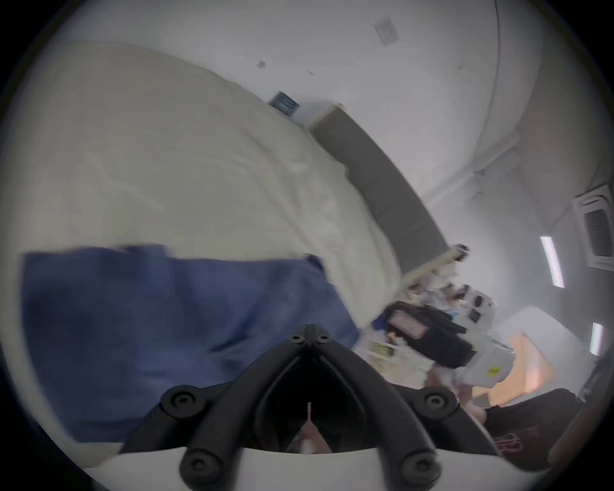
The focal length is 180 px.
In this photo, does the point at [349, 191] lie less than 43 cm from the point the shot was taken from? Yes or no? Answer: No
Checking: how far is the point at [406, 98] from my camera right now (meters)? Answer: 1.133 m
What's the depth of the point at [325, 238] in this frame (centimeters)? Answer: 49.8 cm
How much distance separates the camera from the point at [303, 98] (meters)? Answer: 0.957 m
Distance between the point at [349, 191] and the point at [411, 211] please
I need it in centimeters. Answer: 33.1 cm
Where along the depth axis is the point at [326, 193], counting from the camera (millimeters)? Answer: 658 mm
